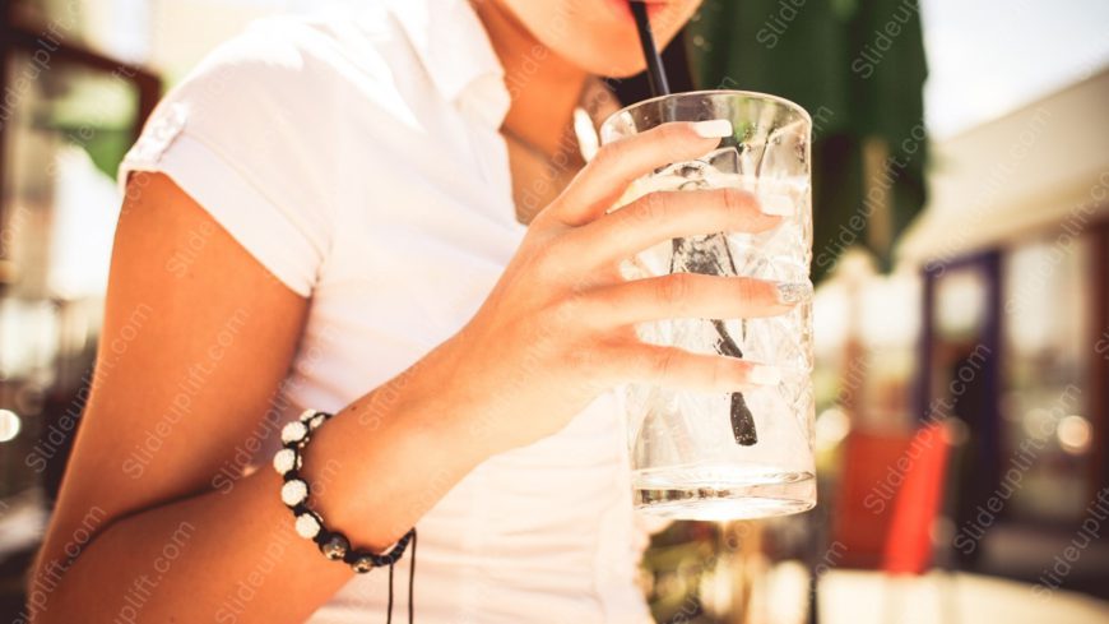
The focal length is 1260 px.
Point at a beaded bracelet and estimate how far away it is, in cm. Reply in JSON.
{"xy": [312, 518], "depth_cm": 43.6}
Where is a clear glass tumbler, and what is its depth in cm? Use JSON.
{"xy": [753, 420], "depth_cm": 44.9}
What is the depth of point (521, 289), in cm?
39.7
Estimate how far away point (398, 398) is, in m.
0.43
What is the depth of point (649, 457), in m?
0.46
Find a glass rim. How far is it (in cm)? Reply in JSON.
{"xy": [713, 92], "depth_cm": 43.1}
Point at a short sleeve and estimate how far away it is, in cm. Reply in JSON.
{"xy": [253, 148], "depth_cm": 49.2}
